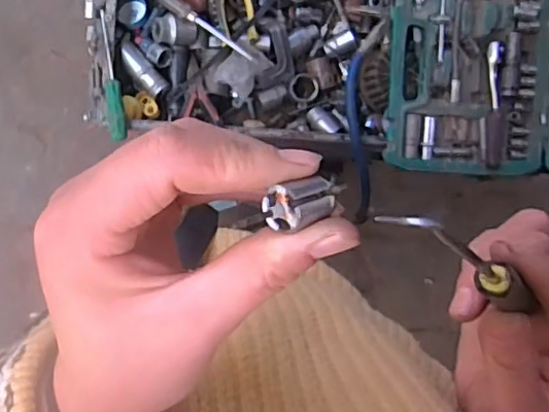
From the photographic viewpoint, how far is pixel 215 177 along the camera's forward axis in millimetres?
170

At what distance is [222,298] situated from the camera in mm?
185

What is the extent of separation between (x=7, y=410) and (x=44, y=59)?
1.251 metres

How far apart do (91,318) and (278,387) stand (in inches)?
5.10

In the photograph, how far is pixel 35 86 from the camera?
1.318m

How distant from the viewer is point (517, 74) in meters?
0.718

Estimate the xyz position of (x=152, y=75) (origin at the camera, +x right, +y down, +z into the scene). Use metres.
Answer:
(-0.149, -0.156, 0.697)

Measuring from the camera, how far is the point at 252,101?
0.740 m

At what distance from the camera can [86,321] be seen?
18.7cm

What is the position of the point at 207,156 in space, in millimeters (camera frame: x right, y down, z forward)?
(-20, -14, 169)

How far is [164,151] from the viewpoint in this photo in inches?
6.51

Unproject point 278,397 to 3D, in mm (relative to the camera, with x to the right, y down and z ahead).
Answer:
(0, 88, 283)

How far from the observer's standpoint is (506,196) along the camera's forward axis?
153.0cm

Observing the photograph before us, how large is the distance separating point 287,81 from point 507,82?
24.9cm

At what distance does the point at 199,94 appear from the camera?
2.291 ft
